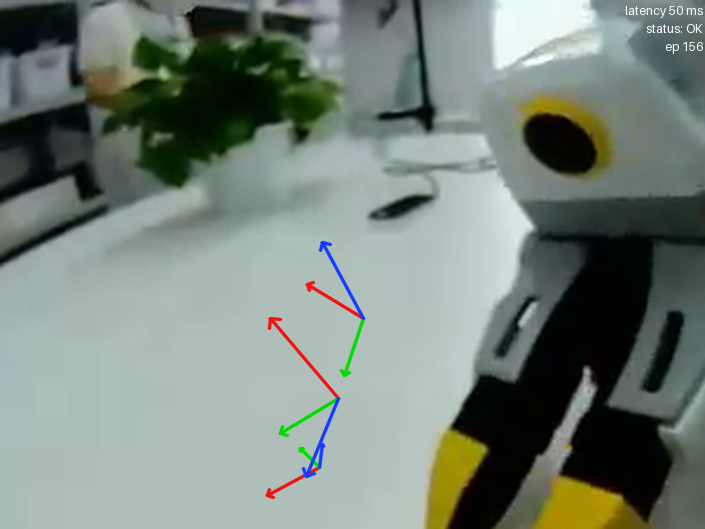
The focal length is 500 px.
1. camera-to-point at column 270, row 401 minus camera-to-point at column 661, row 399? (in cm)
14.3
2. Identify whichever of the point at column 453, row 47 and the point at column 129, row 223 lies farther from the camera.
point at column 453, row 47
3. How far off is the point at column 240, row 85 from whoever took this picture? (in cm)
65.7
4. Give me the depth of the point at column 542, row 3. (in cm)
441.9
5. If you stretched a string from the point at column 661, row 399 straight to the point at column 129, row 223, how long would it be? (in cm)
95.9
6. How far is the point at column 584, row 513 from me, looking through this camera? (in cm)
10.2
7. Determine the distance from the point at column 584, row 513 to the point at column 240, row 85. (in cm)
67.4
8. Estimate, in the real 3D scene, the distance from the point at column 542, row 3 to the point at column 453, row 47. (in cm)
106.2
